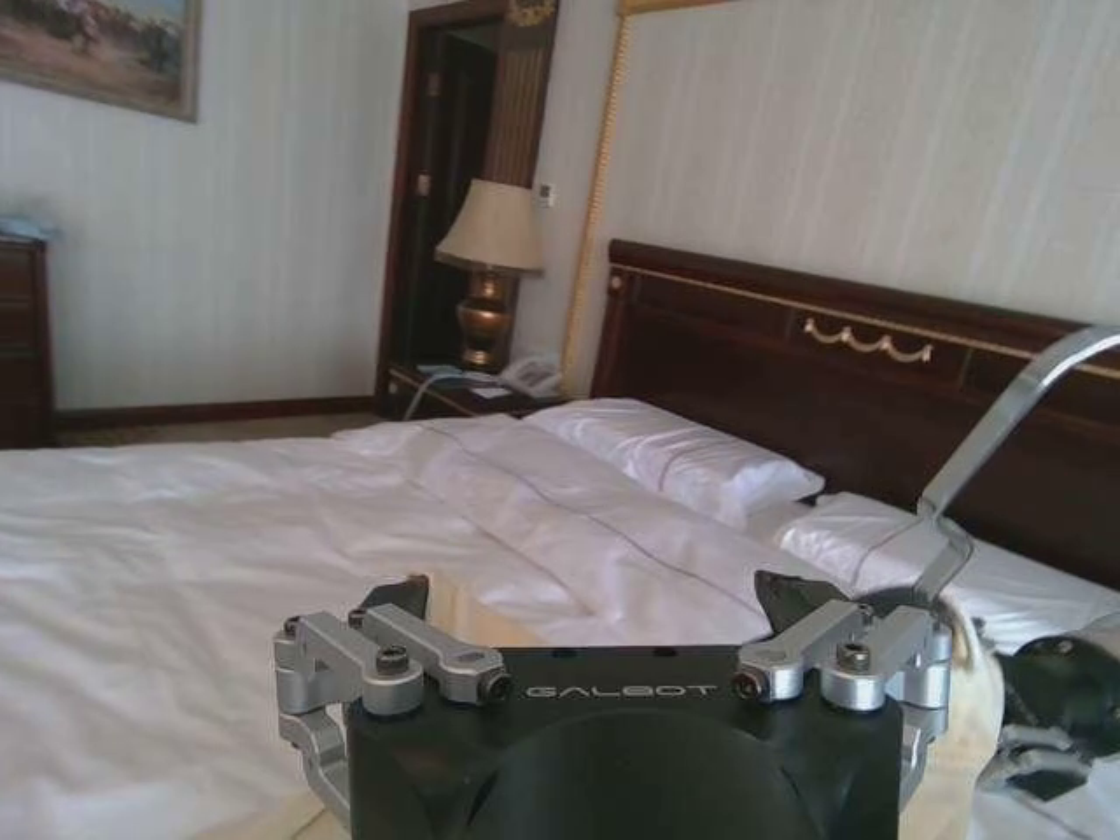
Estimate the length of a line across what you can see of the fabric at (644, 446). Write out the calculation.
Actual span ≈ 75.3 cm
Opposite edges: (552, 409), (786, 503)
Span in the image = sqrt((786 - 552)^2 + (503 - 409)^2) = 252 px
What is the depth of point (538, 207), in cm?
281.8
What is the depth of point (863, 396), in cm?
184.8
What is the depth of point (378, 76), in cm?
344.4
